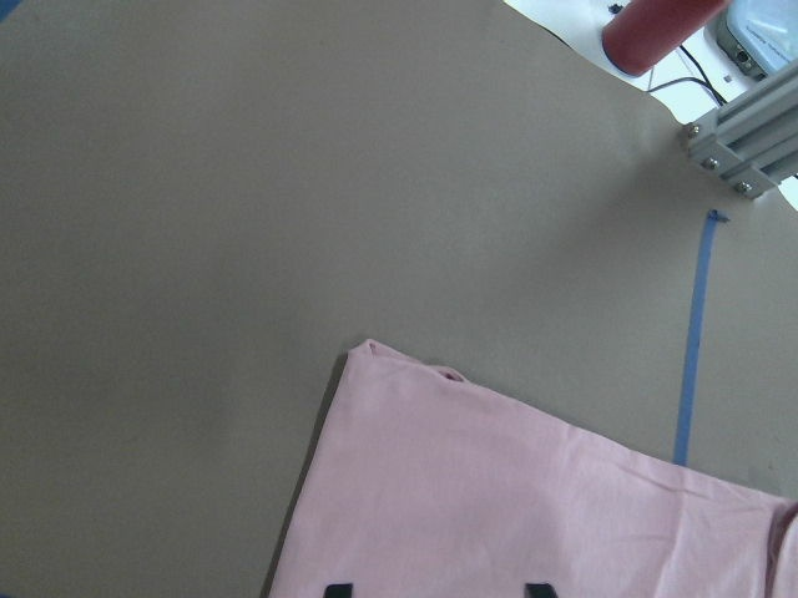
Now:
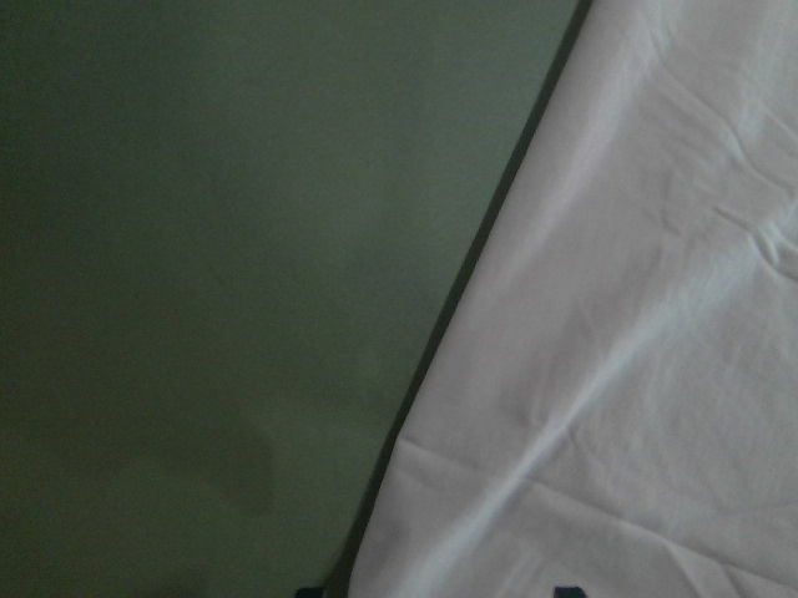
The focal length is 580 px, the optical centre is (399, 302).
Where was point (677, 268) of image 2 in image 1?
out of view
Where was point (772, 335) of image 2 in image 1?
out of view
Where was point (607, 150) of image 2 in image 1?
out of view
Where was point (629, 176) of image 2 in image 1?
out of view
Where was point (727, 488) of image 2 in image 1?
out of view
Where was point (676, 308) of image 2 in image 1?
out of view
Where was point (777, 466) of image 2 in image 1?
out of view
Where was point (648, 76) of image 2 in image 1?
out of view
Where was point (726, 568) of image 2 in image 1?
out of view
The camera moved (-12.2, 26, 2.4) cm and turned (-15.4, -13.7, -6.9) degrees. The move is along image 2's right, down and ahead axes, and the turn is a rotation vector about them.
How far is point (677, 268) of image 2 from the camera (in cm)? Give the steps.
Match in image 1: out of view, so can't triangulate
Estimated depth ≈ 21.4 cm
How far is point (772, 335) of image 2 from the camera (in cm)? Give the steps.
Match in image 1: out of view, so can't triangulate
Estimated depth ≈ 22.3 cm
